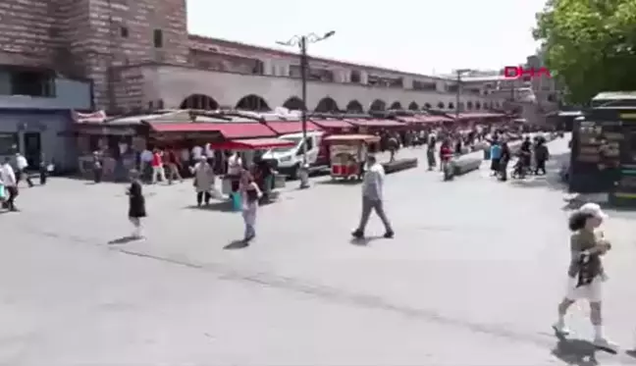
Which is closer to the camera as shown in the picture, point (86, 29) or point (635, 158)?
point (635, 158)

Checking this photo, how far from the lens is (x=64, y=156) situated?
2986 cm

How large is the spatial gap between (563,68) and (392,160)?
28.8ft

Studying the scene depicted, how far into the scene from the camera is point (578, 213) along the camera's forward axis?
6039 millimetres

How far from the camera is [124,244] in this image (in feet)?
38.4

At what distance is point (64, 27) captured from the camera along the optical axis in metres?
32.8

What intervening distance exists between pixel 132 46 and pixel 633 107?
87.4ft

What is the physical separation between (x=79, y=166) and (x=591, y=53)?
22.7 meters

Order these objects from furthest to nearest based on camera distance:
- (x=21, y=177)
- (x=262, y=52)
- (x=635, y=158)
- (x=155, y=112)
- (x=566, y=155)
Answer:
(x=262, y=52), (x=566, y=155), (x=155, y=112), (x=21, y=177), (x=635, y=158)

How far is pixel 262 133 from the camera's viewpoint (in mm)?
29984

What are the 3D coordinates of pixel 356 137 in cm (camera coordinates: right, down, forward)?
(144, -167, 2286)

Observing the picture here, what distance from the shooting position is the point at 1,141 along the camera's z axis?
89.5 ft

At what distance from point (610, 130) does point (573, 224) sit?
11178 mm

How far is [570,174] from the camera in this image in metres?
17.2

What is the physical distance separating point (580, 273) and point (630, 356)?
2.77 ft

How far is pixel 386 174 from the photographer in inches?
1014

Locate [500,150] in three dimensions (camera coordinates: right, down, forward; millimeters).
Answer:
(6694, -1191, 22688)

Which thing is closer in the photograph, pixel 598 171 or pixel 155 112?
pixel 598 171

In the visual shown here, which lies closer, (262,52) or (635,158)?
(635,158)

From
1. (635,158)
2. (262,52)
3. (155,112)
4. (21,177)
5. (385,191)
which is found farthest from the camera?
(262,52)

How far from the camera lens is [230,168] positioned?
17062 mm

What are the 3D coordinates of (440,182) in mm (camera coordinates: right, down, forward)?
(4418, -35, 22312)

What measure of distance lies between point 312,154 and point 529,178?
9.08 meters
